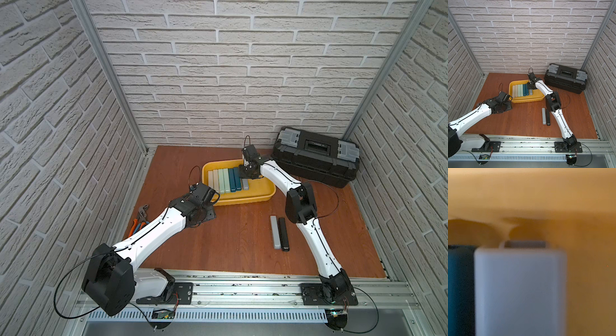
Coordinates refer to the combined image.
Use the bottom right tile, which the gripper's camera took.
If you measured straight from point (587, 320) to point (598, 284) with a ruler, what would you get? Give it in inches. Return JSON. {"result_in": 0.6}
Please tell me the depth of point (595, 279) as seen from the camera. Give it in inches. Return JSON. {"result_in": 3.9}
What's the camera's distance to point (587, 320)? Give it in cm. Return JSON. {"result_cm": 10.1}
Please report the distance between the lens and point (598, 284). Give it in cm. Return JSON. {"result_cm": 9.8}
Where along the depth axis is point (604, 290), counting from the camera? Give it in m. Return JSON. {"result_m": 0.098}
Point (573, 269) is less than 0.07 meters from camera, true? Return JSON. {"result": false}
